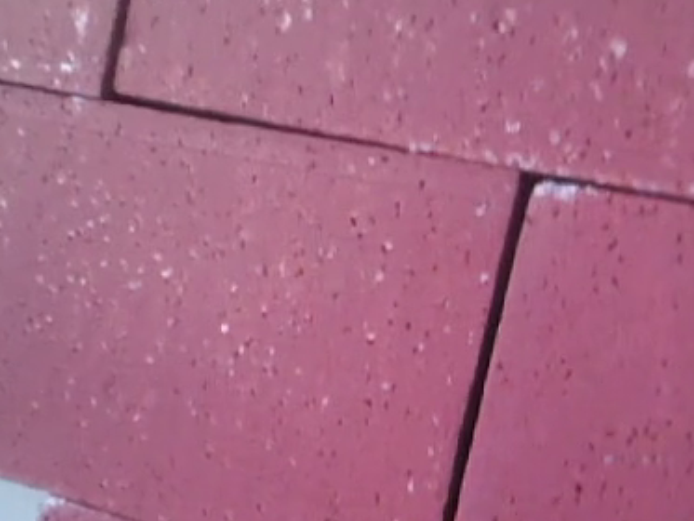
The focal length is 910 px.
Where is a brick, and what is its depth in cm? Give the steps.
Location: (201, 330)
Edge pixels: (99, 506), (166, 115)
Apparent span = √((166 − 99)² + (506 − 115)²) = 397 px
Real span ≈ 11.6 cm
Depth = focal length × real span / apparent span = 910 × 11.6 / 397 = 26.6 cm
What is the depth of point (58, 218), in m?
0.274
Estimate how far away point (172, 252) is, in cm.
26.2
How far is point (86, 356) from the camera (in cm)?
27.3
